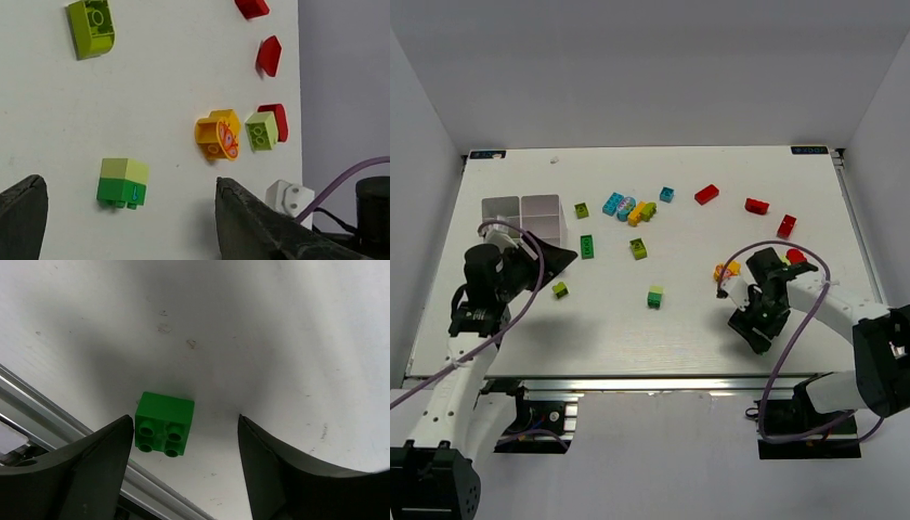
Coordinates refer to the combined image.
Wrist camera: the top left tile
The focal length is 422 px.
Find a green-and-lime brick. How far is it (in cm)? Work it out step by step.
Position in the image: (122, 182)
Endpoints: (119, 208), (126, 158)
Apparent size = √((126 - 119)² + (208 - 158)²) = 50 px
True size ≈ 4.6 cm
Depth = focal length × true size / apparent size = 422 × 4.6 / 50 = 38.8 cm
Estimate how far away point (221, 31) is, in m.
0.59
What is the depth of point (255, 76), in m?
0.67
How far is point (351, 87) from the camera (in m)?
0.83
